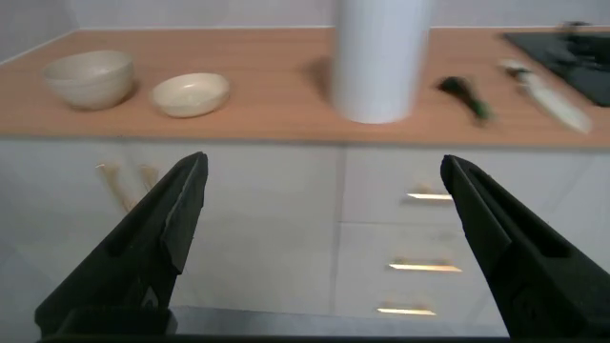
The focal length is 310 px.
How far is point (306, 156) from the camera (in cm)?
54.0
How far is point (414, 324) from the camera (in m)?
0.979
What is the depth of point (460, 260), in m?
0.728
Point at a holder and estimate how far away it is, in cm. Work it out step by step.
Pixel: (379, 60)
Edge pixels: (333, 58), (421, 63)
Apparent size = sqrt((421 - 333)^2 + (63 - 58)^2) = 88 px
Actual size: about 13.1 cm
Distance = focal length * actual size / apparent size = 310 * 13.1 / 88 = 46.1 cm
